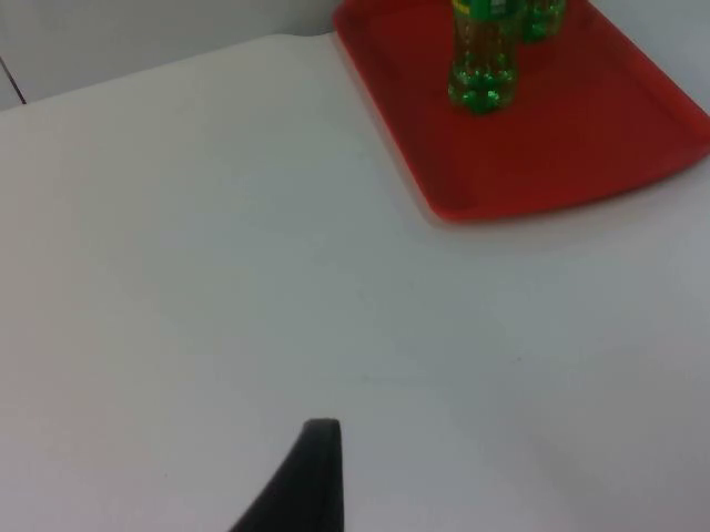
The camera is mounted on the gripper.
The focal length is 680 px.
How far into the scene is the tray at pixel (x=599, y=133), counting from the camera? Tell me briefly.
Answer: Around 23.5 in.
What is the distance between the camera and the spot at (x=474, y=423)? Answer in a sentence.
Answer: It's roughly 17.0 in from the lens.
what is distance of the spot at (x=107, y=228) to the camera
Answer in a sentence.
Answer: I'd estimate 22.3 in.
